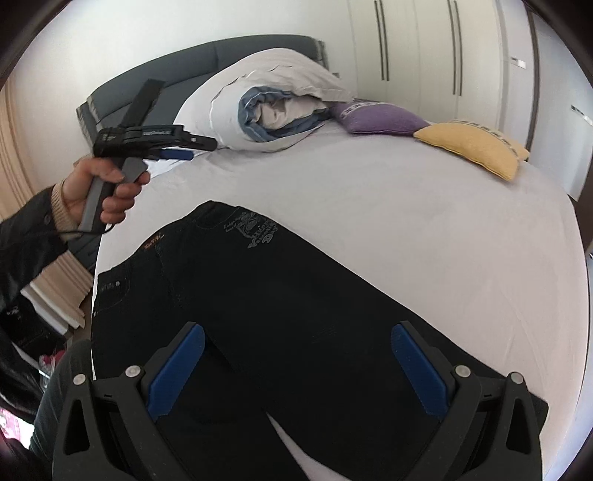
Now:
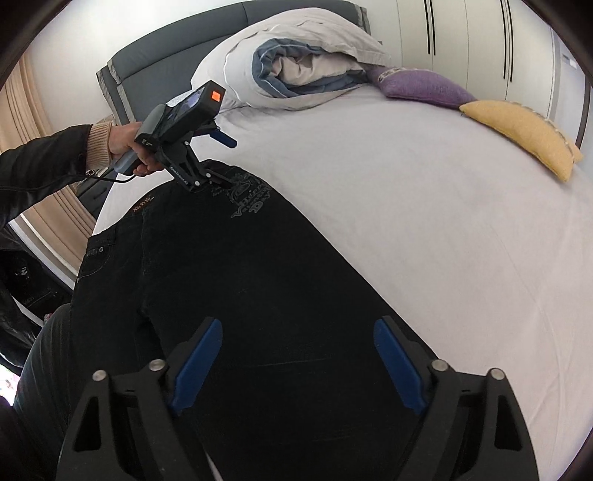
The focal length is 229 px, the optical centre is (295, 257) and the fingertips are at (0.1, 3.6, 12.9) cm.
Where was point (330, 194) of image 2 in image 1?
[322, 224]
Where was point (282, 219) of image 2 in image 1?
[292, 246]
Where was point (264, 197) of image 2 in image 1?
[273, 230]
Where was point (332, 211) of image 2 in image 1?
[325, 236]
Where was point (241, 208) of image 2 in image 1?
[255, 240]
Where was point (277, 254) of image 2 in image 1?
[295, 272]
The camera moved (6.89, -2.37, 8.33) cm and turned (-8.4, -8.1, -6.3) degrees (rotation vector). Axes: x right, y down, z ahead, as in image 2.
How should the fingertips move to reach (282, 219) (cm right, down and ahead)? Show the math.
In image 1: (292, 246)
Lens distortion: small
With the camera's turn undone = (292, 246) rotated by (8.4, 8.1, 6.3) degrees = (328, 213)
Disparity in x = 328 - 282 = 46 px
Pixels from centre = 328 - 295 = 33 px
Depth = (focal length × move right - pixels from centre × move ahead) / disparity = (229 × 6.89 - 33 × 8.33) / 46 = (1577.81 - 274.89) / 46 = 1302.92 / 46 = 28.3 cm
Right of the camera = (x - centre x) × depth / focal length = (282 - 295) × 28.3 / 229 = -1.6 cm
Down from the camera = (y - centre y) × depth / focal length = (219 - 257) × 28.3 / 229 = -4.7 cm
From the fingertips = (right, down, depth) - fingertips = (-1.6, -4.7, 28.3) - (0.1, 3.6, 12.9) = (-1.7, -8.3, 15.4) cm
Would the fingertips close on that exact spot? no
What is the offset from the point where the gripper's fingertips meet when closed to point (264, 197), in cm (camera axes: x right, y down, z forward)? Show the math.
In image 1: (273, 230)
Lens distortion: small
With the camera's turn undone = (273, 230) rotated by (8.4, 8.1, 6.3) degrees = (310, 195)
Disparity in x = 310 - 264 = 46 px
Pixels from centre = 310 - 295 = 15 px
Depth = (focal length × move right - pixels from centre × move ahead) / disparity = (229 × 6.89 - 15 × 8.33) / 46 = (1577.81 - 124.95) / 46 = 1452.86 / 46 = 31.6 cm
Right of the camera ≈ -4.4 cm
Down from the camera ≈ -8.6 cm
From the fingertips = (right, down, depth) - fingertips = (-4.4, -8.6, 31.6) - (0.1, 3.6, 12.9) = (-4.5, -12.2, 18.7) cm
Would the fingertips close on that exact spot? no
